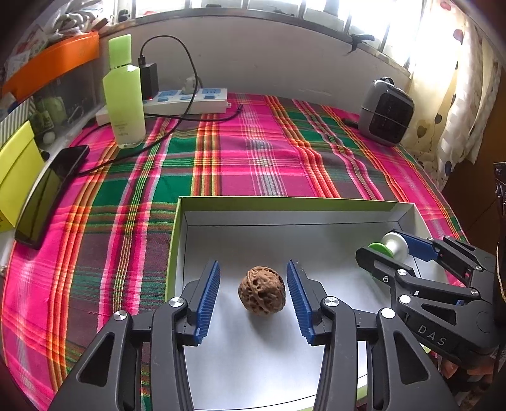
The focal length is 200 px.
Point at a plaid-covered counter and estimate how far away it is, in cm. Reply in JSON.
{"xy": [253, 148], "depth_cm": 23.0}
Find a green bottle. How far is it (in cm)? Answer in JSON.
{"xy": [124, 95], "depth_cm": 15.9}
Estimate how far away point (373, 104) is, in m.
0.274
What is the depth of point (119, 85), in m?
0.147
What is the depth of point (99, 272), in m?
0.118
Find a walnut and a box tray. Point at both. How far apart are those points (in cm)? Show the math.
Walnut: at (262, 290), depth ≈ 10.6 cm
Box tray: at (284, 202), depth ≈ 14.3 cm
Offset across the image ≈ 5.6 cm
Depth offset = 14.3 - 10.6 = 3.7 cm
Distance = √(offset across the image² + depth offset²) = √(5.6² + 3.7²) = 6.7 cm
